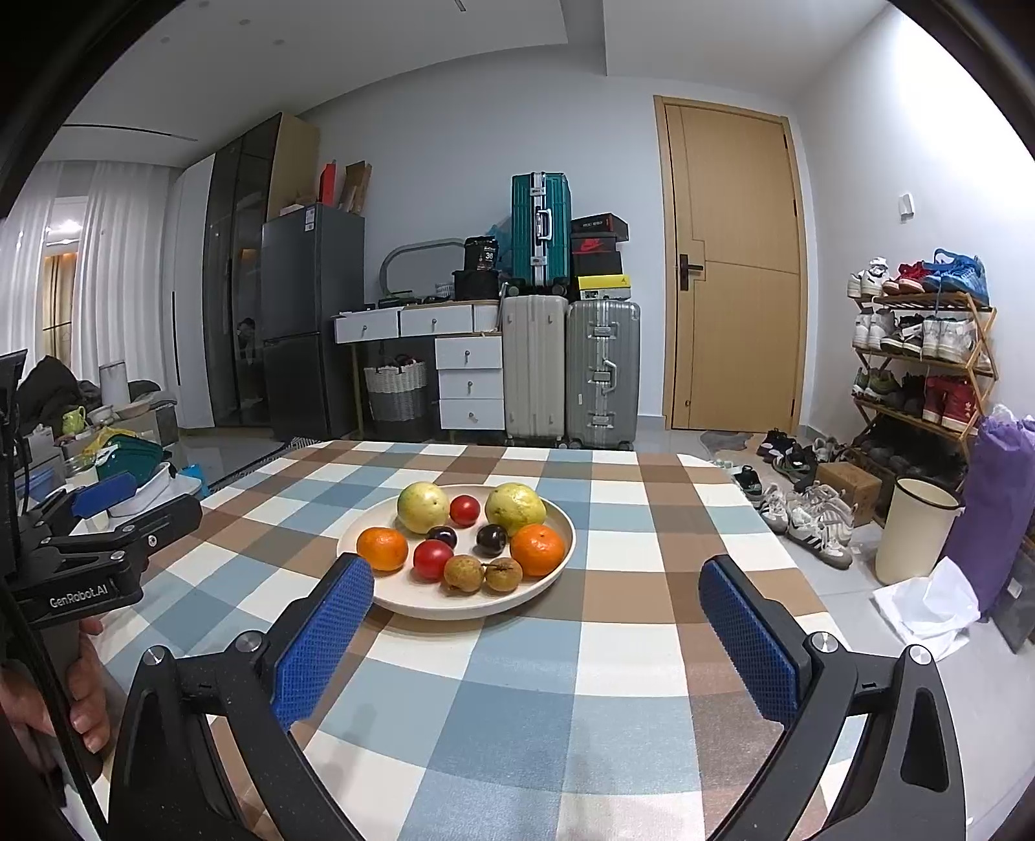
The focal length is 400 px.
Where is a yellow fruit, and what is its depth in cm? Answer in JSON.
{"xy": [515, 506], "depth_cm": 29.9}
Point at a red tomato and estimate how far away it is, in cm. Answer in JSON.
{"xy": [433, 553], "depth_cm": 25.5}
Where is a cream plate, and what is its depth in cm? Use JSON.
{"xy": [400, 591], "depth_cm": 24.3}
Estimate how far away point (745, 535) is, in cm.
30.6
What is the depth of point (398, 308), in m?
1.738
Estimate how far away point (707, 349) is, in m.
2.066
